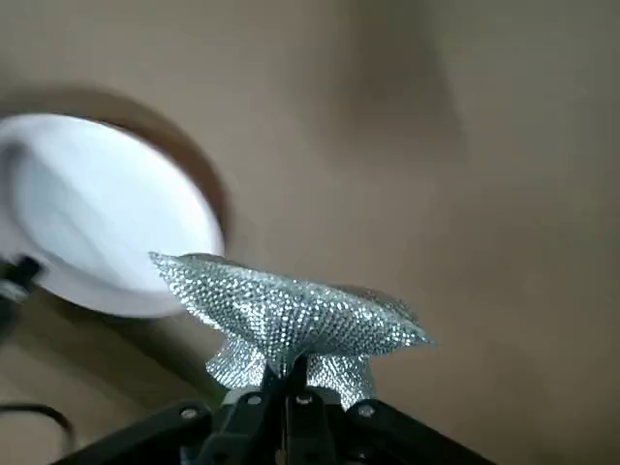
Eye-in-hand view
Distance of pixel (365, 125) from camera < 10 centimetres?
No.

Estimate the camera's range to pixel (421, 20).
~21.0 centimetres.

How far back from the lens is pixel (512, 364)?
~40.1 centimetres.

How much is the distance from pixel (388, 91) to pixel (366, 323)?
~16.5 centimetres.

